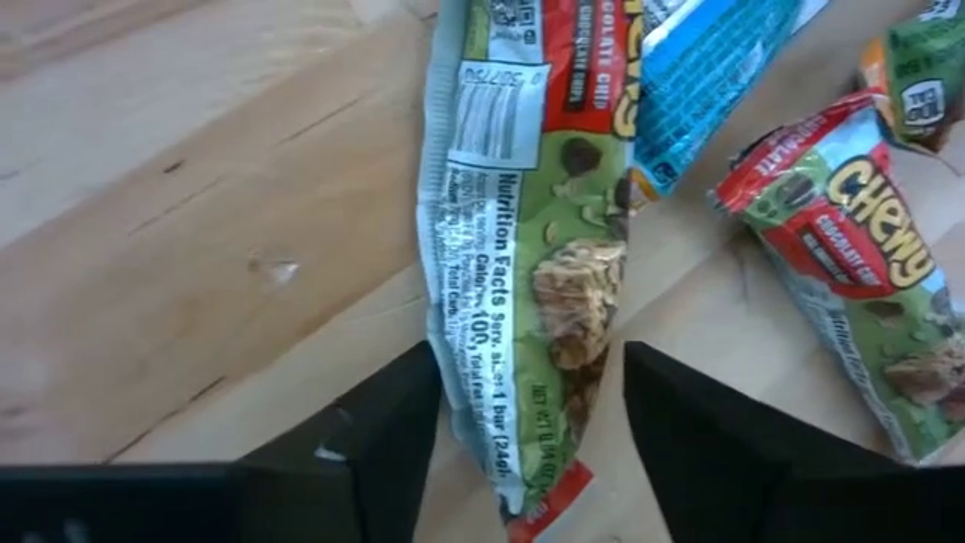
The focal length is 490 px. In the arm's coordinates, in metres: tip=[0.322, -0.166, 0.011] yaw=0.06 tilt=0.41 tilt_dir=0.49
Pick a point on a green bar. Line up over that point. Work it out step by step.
Green bar: pixel (528, 258)
Where the gripper would land: (531, 361)
Offset right in the image: about -0.006 m
Offset up in the image: about 0.024 m
Image right, in the arm's axes = (cos(yaw), sin(yaw)) = (cos(0.06), sin(0.06)) = (0.998, 0.060)
Image up, in the arm's axes = (-sin(yaw), cos(yaw)) = (-0.060, 0.998)
Move = offset right * image right + offset up * image up = -0.006 * (0.998, 0.060) + 0.024 * (-0.060, 0.998) = (-0.007, 0.024) m
New position = tip + move = (0.322, -0.166) + (-0.007, 0.024) = (0.315, -0.142) m
Length of the move = sqrt((-0.007)^2 + 0.024^2) = 0.025 m
Lined up before the move (within 0.02 m)? 0.025 >= 0.02, so no
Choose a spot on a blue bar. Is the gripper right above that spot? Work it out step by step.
Blue bar: pixel (703, 68)
Where the gripper would land: (531, 361)
Offset right in the image: about 0.032 m
Offset up in the image: about 0.062 m
Image right, in the arm's axes = (cos(yaw), sin(yaw)) = (cos(0.06), sin(0.06)) = (0.998, 0.060)
Image up, in the arm's axes = (-sin(yaw), cos(yaw)) = (-0.060, 0.998)
Move = offset right * image right + offset up * image up = 0.032 * (0.998, 0.060) + 0.062 * (-0.060, 0.998) = (0.028, 0.064) m
New position = tip + move = (0.322, -0.166) + (0.028, 0.064) = (0.350, -0.102) m
Length of the move = sqrt(0.028^2 + 0.064^2) = 0.070 m
Lined up (within 0.02 m)? 0.070 >= 0.02, so no
